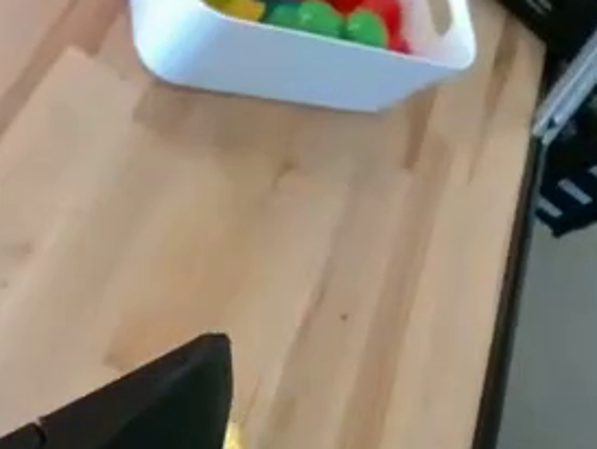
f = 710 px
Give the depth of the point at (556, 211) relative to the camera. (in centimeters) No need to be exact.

roughly 79 cm

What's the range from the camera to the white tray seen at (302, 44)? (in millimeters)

roughly 383 mm

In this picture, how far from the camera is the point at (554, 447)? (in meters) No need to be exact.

roughly 1.59 m

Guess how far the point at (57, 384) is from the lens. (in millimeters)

roughly 336 mm

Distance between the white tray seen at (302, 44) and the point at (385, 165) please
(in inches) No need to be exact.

roughly 5 in

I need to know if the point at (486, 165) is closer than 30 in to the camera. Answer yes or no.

yes

